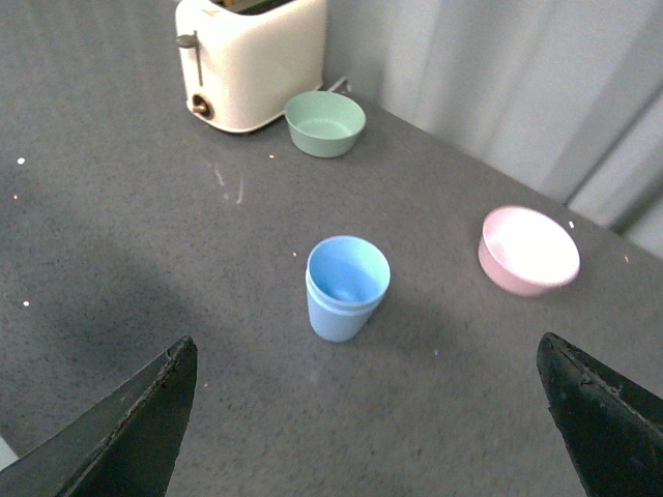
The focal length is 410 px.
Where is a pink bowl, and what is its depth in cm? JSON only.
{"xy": [528, 250], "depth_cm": 54.4}
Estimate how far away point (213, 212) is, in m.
0.522
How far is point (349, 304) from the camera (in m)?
0.359
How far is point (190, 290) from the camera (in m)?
0.449
